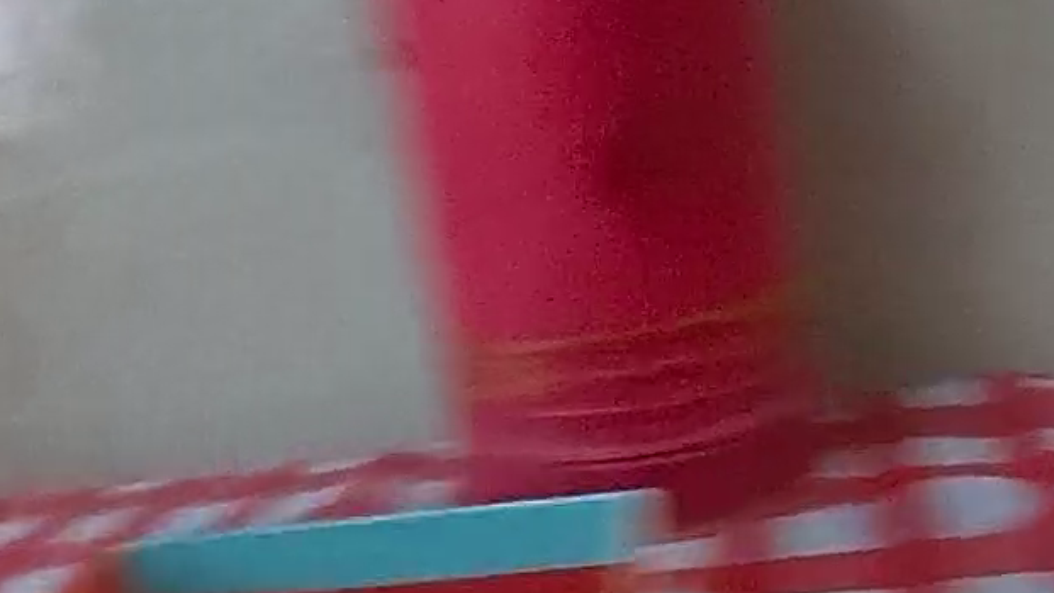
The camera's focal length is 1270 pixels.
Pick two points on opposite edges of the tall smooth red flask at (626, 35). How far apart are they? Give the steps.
Actual size ≈ 13.4 cm
Opposite edges: (389, 63), (766, 20)
Apparent size = sqrt((766 - 389)^2 + (63 - 20)^2) = 379 px
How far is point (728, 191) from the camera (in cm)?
43.1
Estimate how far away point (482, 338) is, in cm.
44.7
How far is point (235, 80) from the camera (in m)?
0.550
